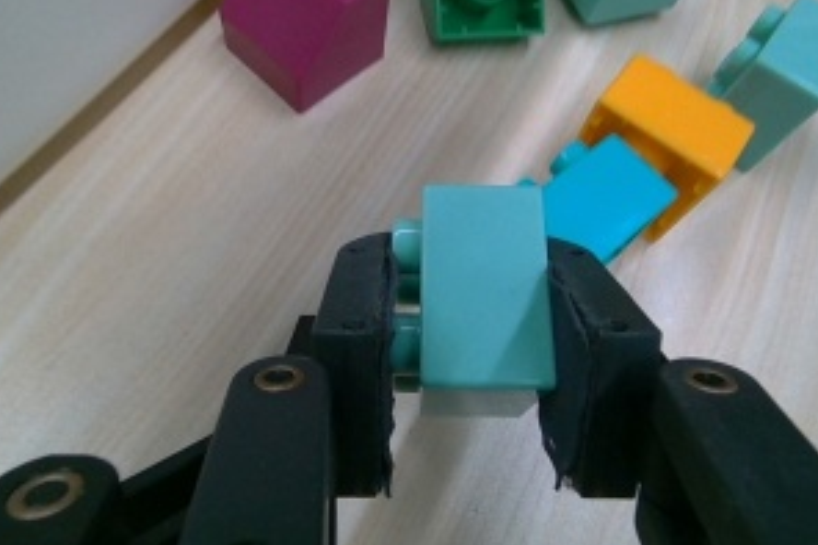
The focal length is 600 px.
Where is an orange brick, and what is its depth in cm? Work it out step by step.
Position in the image: (667, 134)
Edge pixels: (597, 101), (710, 189)
Size in the image = √((710 − 597)² + (189 − 101)²) = 143 px
Real size ≈ 3.1 cm
Depth = focal length × real size ÷ size in the image = 600 × 3.1 ÷ 143 = 13.0 cm
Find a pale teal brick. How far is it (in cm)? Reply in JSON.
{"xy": [484, 300], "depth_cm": 9.3}
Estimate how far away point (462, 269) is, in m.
0.095
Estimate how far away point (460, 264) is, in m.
0.096
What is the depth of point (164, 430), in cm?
12.4
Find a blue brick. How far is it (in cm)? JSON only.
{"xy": [606, 195], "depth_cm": 12.2}
